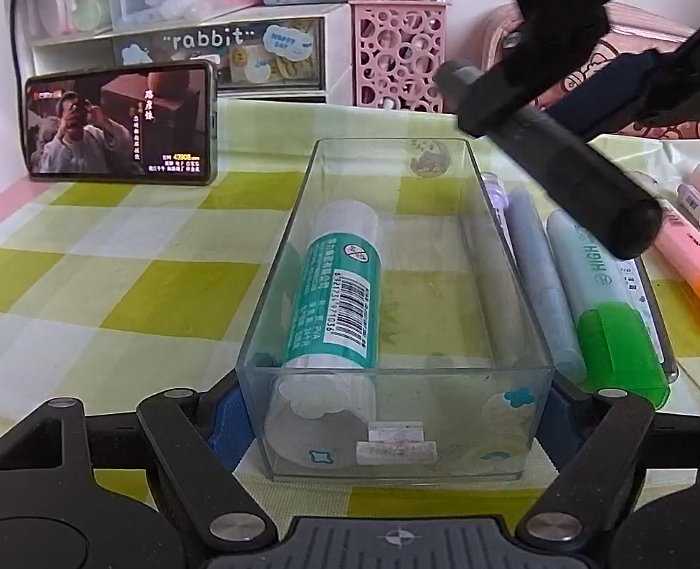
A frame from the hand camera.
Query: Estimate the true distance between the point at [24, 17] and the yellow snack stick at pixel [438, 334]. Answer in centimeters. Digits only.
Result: Not in this picture.
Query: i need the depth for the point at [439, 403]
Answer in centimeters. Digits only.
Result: 11.9
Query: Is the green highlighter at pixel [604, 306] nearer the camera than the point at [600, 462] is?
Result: No.
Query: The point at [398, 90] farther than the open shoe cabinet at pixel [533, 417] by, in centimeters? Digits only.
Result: Not in view.
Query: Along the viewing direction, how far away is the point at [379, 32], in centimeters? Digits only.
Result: 36.7
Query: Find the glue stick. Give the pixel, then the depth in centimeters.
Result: [338, 294], 16.2cm
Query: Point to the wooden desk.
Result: Wooden desk not found.
